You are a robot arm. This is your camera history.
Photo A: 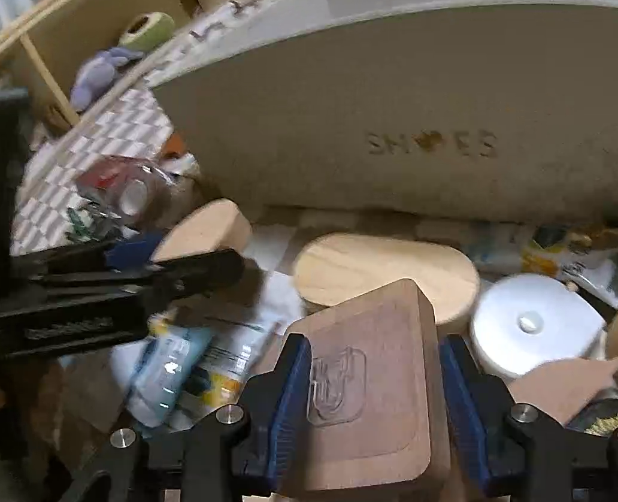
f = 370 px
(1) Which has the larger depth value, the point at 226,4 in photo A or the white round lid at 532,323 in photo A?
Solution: the point at 226,4 in photo A
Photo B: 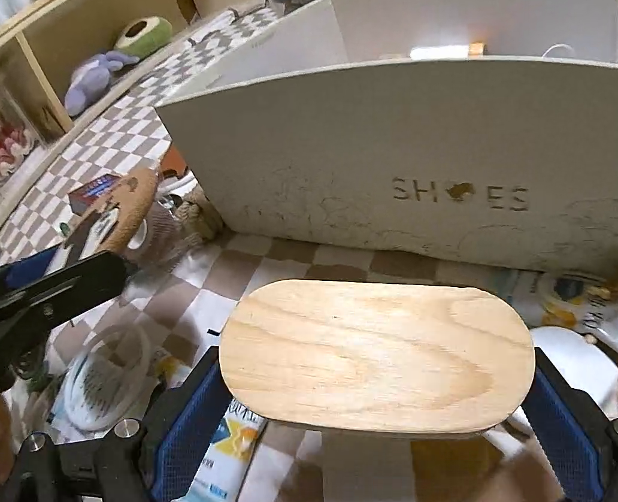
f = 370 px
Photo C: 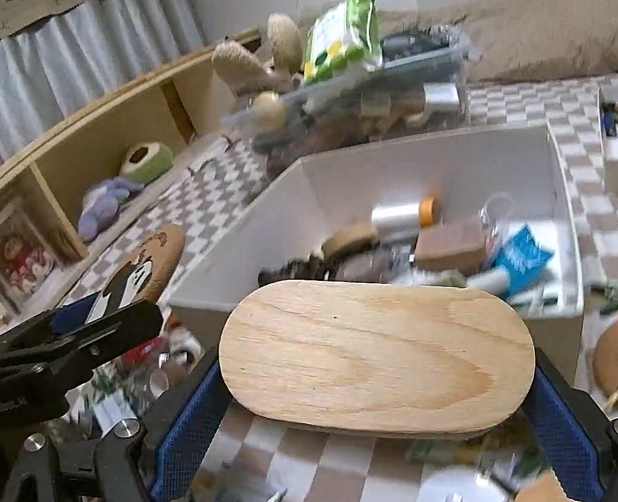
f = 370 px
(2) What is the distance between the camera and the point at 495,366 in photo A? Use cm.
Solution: about 12.9 cm
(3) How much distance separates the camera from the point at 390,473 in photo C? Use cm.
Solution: about 22.5 cm
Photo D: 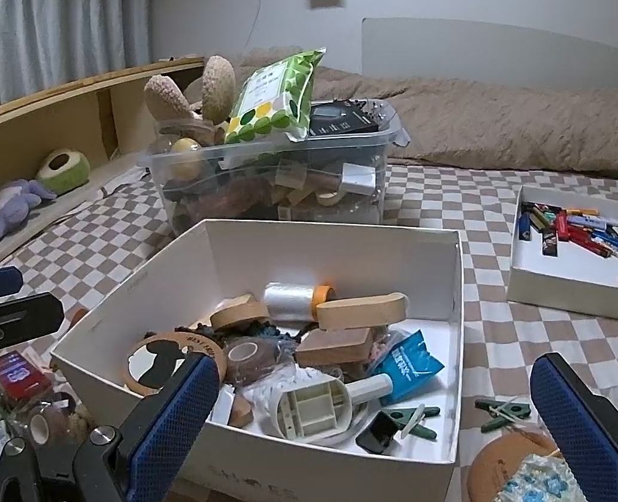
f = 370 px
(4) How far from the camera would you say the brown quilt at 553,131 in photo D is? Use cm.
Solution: about 72.6 cm
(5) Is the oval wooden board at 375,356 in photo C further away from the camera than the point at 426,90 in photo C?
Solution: nope
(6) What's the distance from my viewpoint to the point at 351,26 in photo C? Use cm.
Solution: about 41.6 cm
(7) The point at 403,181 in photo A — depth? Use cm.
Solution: about 18.8 cm
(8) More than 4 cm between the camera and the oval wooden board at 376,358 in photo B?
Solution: yep
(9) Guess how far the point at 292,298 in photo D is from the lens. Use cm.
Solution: about 42.0 cm
